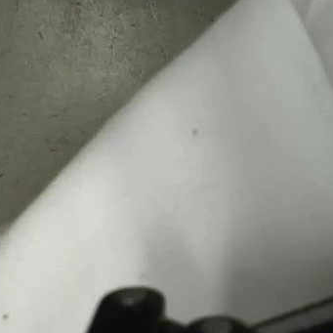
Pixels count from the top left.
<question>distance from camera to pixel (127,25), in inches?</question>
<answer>Close to 38.7 inches.</answer>
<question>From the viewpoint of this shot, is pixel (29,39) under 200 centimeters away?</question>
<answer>yes</answer>
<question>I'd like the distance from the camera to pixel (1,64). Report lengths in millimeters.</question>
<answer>I'd estimate 996 millimeters.</answer>
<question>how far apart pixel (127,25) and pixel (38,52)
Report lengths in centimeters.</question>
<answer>approx 12.2 centimeters</answer>
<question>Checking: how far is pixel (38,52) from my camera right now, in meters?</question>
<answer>0.992 meters.</answer>
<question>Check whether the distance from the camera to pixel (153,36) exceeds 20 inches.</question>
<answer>yes</answer>
